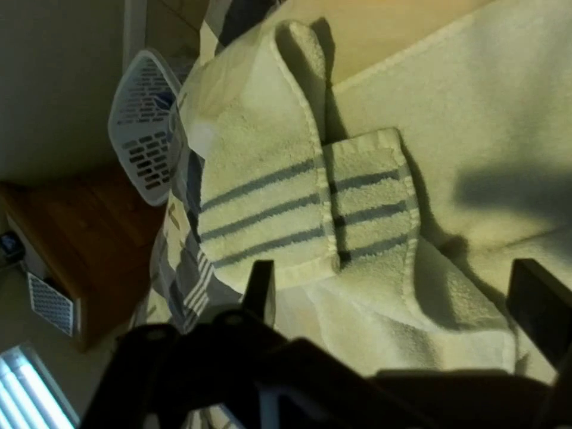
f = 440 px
i need the depth for point (195,106)
[inches]
18.6 inches.
i need the depth for point (115,130)
[inches]
67.4 inches.
i need the depth for point (72,56)
[inches]
66.6 inches.
